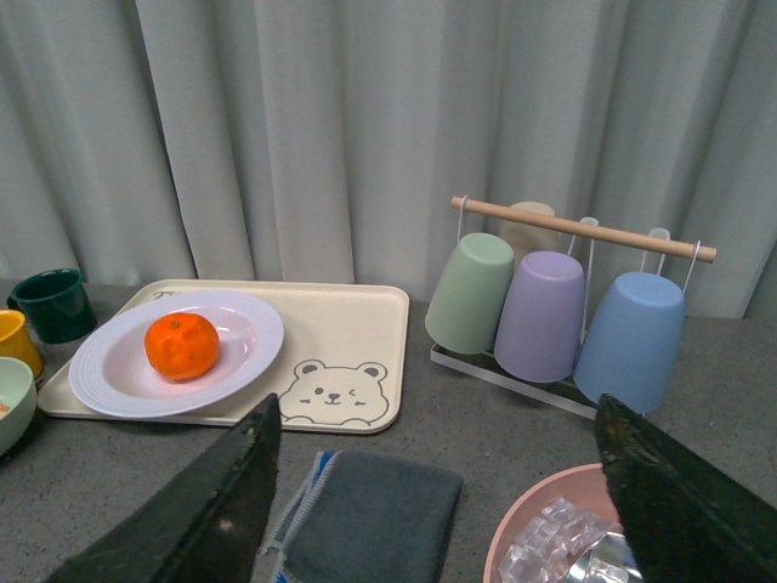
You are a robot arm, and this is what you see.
<question>Lining up with the pink bowl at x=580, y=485 — what's the left/right and up/down move for the gripper?</question>
<answer>right by 11.5 cm and down by 19.0 cm</answer>
<question>Which horizontal and vertical shift centers the end effector on the grey cloth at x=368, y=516?</question>
<answer>left by 2.4 cm and down by 25.9 cm</answer>
<question>what's the forward distance to the grey cloth from the fingertips along the approach axis</question>
<answer>15.8 cm</answer>
<question>How much lateral travel brings the tool tip in line with the cup rack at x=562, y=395?</question>
<answer>right by 16.7 cm</answer>
